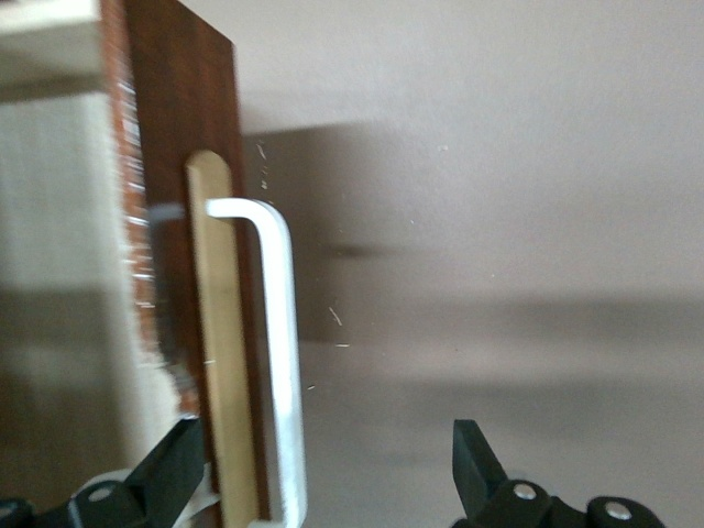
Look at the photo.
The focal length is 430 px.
Question: What movement along the gripper's own three axes takes its tips to the handle (centimetres)?
Answer: The handle is 2.2 centimetres to the left, 6.3 centimetres up and 1.7 centimetres forward.

